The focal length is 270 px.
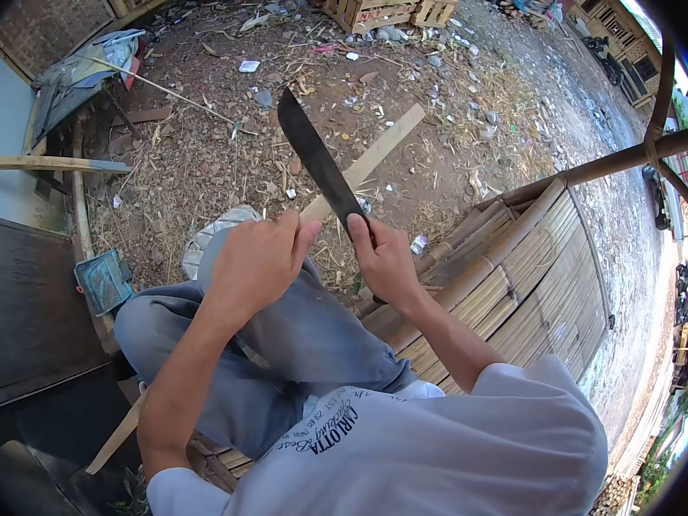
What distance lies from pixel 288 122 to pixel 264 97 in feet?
4.319

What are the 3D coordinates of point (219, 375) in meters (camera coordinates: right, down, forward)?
(-0.157, 0.150, 0.286)

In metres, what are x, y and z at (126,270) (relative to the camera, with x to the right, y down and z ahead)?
(-1.104, 0.070, 1.009)

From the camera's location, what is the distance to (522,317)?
633mm

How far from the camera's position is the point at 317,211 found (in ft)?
0.924

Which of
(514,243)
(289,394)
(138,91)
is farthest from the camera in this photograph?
(138,91)

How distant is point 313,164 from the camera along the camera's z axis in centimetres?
26.2

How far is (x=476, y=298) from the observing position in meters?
0.614

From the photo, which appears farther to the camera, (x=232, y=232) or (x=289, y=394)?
(x=289, y=394)

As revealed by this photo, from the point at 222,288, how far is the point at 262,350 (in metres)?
0.120

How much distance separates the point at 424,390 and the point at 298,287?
0.304m

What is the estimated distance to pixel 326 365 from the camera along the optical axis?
12.26 inches

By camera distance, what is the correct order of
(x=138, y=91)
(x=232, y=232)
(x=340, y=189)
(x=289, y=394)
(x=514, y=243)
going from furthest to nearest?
(x=138, y=91)
(x=514, y=243)
(x=289, y=394)
(x=340, y=189)
(x=232, y=232)

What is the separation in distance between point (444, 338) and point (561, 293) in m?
0.720

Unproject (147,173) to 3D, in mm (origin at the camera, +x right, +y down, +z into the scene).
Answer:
(-1045, -450, 1072)

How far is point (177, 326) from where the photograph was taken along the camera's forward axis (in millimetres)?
269

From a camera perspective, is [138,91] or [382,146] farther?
[138,91]

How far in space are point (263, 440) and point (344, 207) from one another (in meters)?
0.341

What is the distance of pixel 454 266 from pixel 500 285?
1.277ft

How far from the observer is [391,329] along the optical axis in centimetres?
56.0

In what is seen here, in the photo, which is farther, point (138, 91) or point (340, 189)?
point (138, 91)

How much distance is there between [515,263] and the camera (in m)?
0.643

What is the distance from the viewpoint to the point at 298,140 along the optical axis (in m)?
0.243
